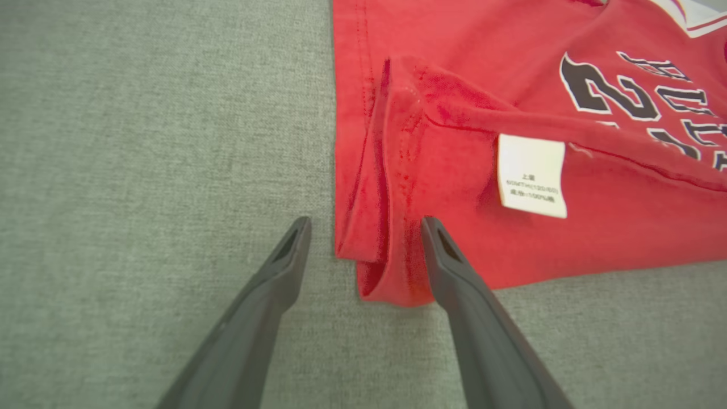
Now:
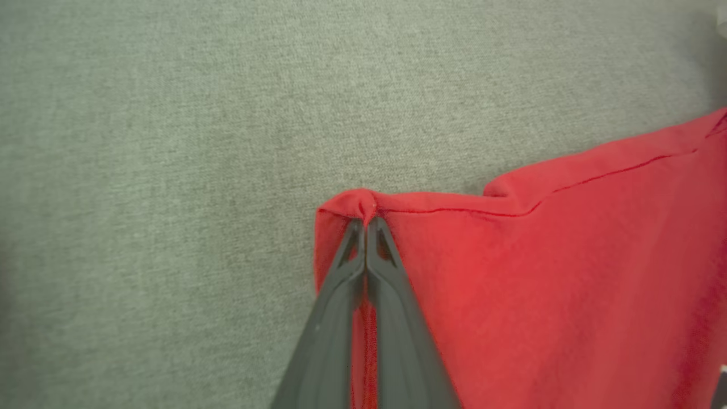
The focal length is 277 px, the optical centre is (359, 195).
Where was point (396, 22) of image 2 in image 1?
out of view
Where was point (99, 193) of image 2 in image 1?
out of view
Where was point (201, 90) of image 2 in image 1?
out of view
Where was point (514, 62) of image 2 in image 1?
out of view
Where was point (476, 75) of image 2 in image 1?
out of view
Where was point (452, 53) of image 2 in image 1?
out of view
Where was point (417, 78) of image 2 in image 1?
out of view
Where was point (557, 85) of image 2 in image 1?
out of view
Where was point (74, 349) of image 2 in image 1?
out of view
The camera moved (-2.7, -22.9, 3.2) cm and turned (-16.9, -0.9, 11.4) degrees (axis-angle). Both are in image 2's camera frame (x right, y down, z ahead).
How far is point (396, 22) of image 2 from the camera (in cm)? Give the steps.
Match in image 1: out of view, so can't triangulate
Depth ≈ 13.3 cm
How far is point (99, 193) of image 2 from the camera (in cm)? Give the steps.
Match in image 1: out of view, so can't triangulate
Depth ≈ 9.5 cm
